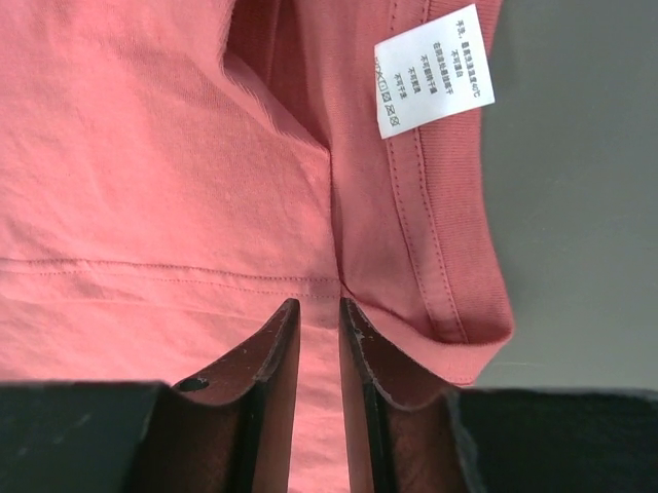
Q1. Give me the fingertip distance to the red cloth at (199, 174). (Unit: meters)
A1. From the fingertips, the distance to the red cloth at (199, 174) comes to 0.065 m.

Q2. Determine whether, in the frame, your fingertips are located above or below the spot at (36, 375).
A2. In the frame, the fingertips are above the spot at (36, 375).

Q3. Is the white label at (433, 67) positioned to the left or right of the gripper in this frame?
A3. In the photo, the white label at (433, 67) is found to the right of the gripper.

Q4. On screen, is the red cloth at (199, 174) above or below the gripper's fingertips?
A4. In the camera image, the red cloth at (199, 174) is above the gripper's fingertips.

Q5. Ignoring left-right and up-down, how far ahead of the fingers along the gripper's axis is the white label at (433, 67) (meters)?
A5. To be level with the white label at (433, 67), the gripper must still advance 0.034 m.

